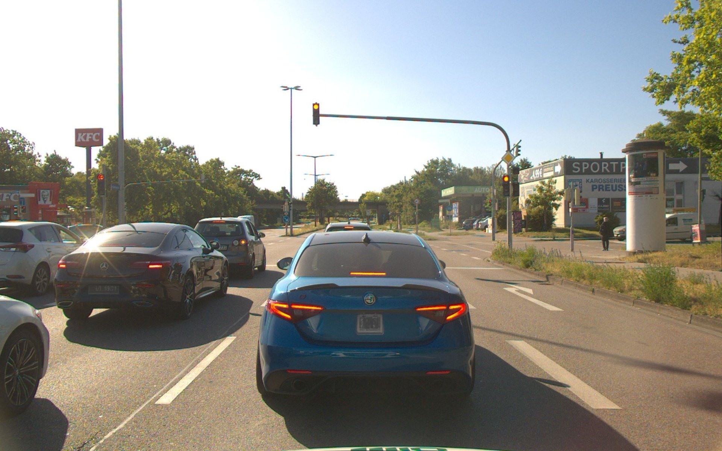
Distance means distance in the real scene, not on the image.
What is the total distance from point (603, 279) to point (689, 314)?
388 cm

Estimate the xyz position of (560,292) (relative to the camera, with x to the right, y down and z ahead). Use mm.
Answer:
(4426, 1541, 13897)

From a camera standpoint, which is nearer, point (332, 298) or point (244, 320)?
point (332, 298)

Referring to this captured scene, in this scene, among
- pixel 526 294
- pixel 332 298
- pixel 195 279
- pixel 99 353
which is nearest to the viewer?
pixel 332 298

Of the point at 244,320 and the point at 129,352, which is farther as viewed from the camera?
the point at 244,320

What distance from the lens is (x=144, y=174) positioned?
71.3 metres

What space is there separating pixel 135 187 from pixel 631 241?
6085 centimetres

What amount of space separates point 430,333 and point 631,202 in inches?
815

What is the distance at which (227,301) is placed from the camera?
11.5m

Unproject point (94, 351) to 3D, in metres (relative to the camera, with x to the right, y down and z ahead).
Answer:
(-3.20, 1.46, 7.14)

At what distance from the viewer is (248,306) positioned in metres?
11.0

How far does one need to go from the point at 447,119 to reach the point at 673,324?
16.2m

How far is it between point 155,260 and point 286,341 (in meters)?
4.74

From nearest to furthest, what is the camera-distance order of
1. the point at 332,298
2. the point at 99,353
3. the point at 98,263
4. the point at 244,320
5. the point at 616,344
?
the point at 332,298 < the point at 99,353 < the point at 616,344 < the point at 98,263 < the point at 244,320

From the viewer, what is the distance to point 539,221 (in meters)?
54.6

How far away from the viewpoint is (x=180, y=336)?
803 cm

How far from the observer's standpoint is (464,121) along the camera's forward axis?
24804mm

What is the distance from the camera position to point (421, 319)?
4588 millimetres

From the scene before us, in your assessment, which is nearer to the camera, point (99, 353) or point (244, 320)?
point (99, 353)

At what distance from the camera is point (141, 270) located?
28.1 ft

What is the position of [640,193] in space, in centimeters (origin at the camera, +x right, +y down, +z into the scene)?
(1016, -102, 2256)

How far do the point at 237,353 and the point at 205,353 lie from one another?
0.35m

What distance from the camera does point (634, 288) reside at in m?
12.9
